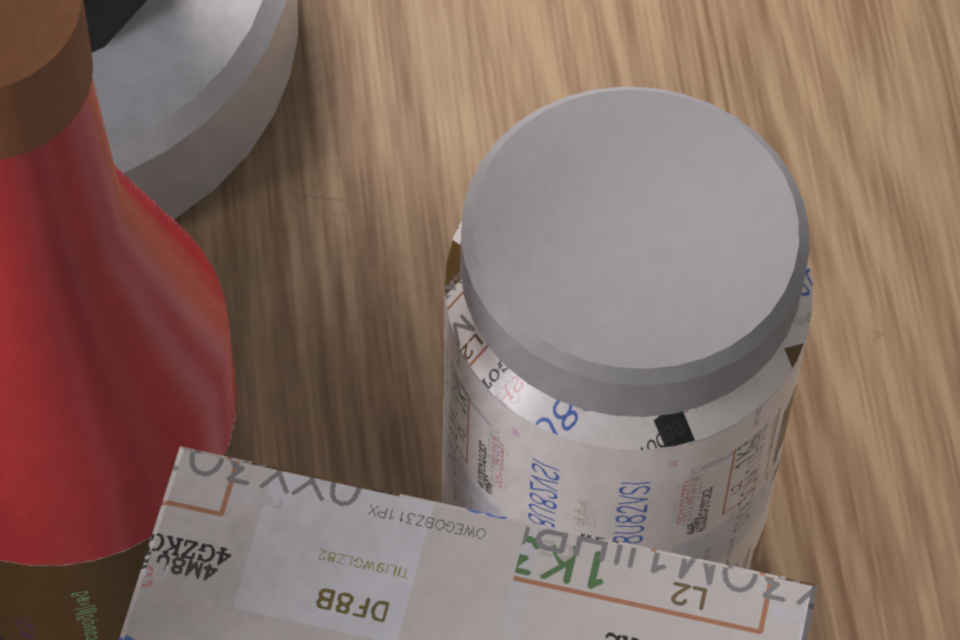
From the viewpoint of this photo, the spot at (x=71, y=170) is 17.3 inches away.
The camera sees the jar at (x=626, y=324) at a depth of 19.9 inches.
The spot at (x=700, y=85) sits 27.2 inches from the camera.
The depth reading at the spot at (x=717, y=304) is 20.0 inches.
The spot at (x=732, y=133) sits 20.7 inches from the camera.
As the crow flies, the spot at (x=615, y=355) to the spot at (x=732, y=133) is 1.9 inches.
